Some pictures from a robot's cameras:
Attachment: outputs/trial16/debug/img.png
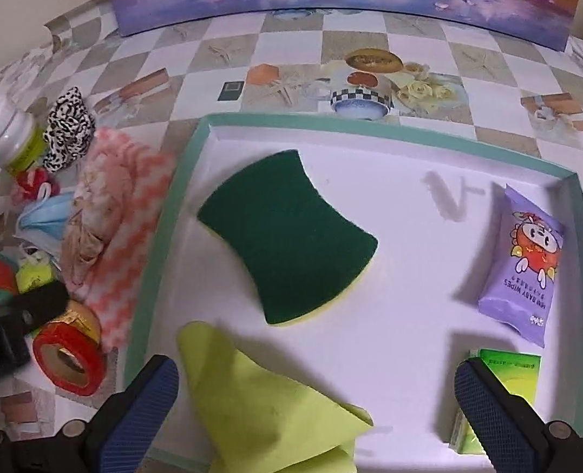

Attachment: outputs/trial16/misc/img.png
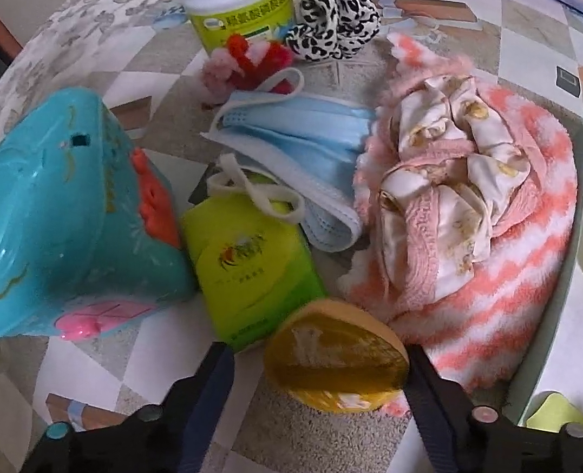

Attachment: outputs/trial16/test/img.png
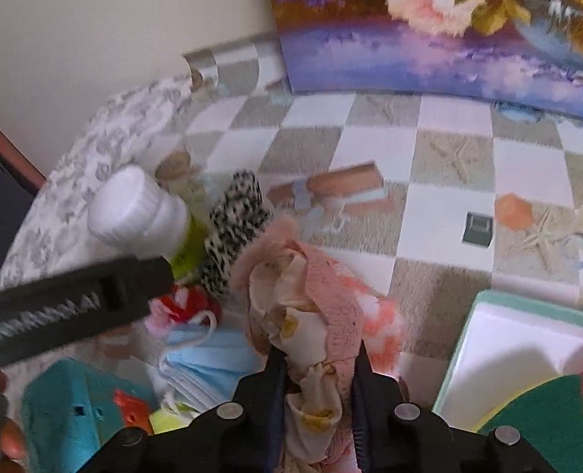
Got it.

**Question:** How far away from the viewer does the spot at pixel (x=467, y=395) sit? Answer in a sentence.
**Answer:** Judging by eye, the spot at pixel (x=467, y=395) is 15.1 centimeters from the camera.

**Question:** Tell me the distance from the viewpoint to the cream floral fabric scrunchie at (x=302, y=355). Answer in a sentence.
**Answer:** The distance between the lens and the cream floral fabric scrunchie at (x=302, y=355) is 10.0 centimeters.

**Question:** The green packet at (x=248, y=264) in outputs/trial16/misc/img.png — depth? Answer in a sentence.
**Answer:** From where the picture was taken, the green packet at (x=248, y=264) in outputs/trial16/misc/img.png is about 12.5 centimeters away.

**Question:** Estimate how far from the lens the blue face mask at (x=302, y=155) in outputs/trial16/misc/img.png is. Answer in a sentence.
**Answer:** Seen from the camera, the blue face mask at (x=302, y=155) in outputs/trial16/misc/img.png lies at a depth of 14.1 centimeters.

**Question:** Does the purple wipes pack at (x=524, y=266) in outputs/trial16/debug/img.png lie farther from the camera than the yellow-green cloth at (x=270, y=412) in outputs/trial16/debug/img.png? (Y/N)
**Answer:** Y

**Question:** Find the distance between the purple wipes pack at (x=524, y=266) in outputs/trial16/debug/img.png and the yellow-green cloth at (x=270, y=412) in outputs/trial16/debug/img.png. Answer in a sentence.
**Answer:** The purple wipes pack at (x=524, y=266) in outputs/trial16/debug/img.png and the yellow-green cloth at (x=270, y=412) in outputs/trial16/debug/img.png sit about 17.6 centimeters from each other.

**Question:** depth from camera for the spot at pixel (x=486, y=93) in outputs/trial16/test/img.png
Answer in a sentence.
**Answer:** The depth of the spot at pixel (x=486, y=93) in outputs/trial16/test/img.png is 25.0 centimeters.

